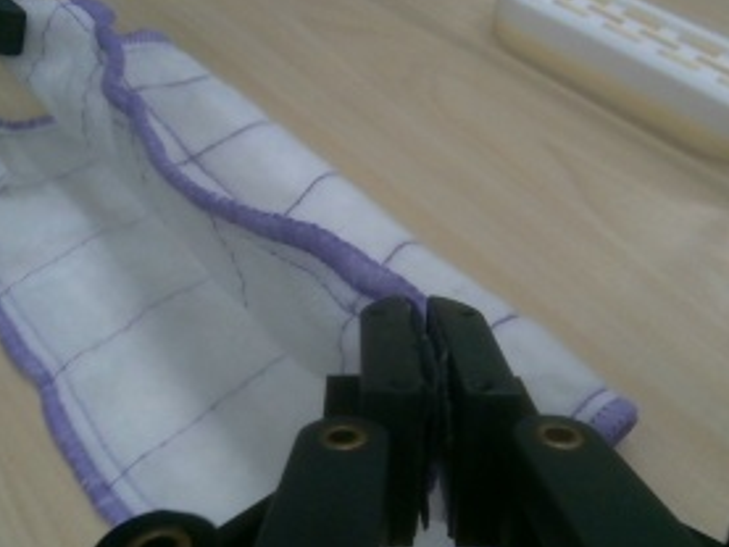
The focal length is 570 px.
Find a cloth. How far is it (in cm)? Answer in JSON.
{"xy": [175, 259], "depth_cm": 21.2}
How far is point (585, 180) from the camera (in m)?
0.241
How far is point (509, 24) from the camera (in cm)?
28.9
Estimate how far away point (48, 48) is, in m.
0.205
